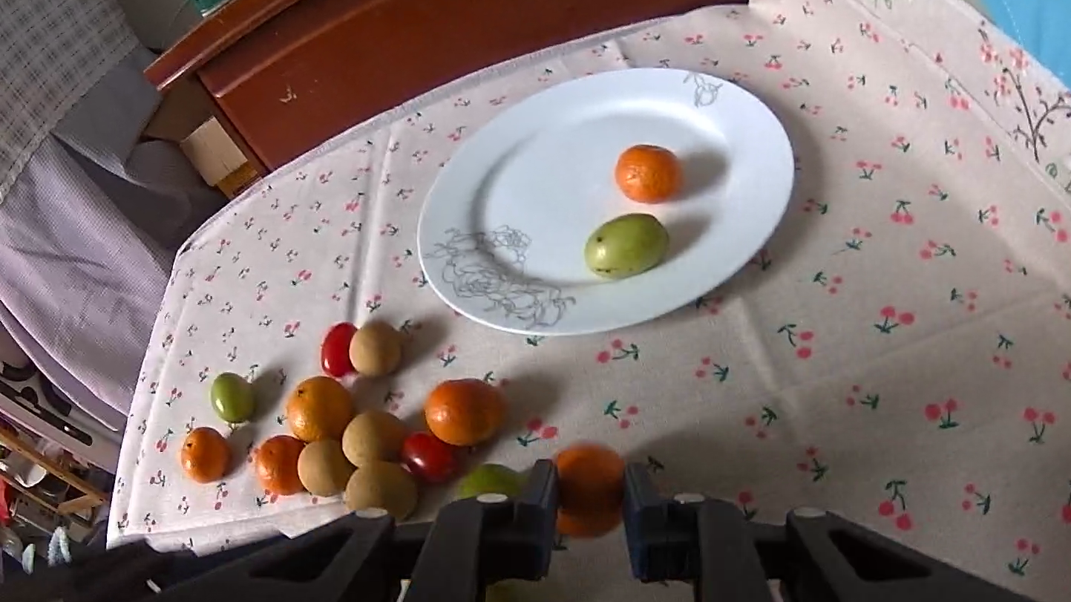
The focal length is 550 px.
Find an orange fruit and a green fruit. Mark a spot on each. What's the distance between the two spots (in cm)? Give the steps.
Orange fruit: pixel (649, 174), depth ≈ 25.2 cm
Green fruit: pixel (629, 245), depth ≈ 23.3 cm
Offset in the image plane ≈ 4.0 cm
Depth offset = 25.2 − 23.3 = 1.9 cm
Total distance = √(offset in the image plane² + depth offset²) = √(4.0² + 1.9²) = 4.4 cm
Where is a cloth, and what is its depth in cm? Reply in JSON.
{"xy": [946, 355], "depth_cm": 18.6}
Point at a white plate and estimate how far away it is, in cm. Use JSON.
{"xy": [509, 214], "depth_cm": 29.8}
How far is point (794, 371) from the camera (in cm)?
20.5
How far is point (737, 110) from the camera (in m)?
0.28
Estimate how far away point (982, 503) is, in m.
0.15
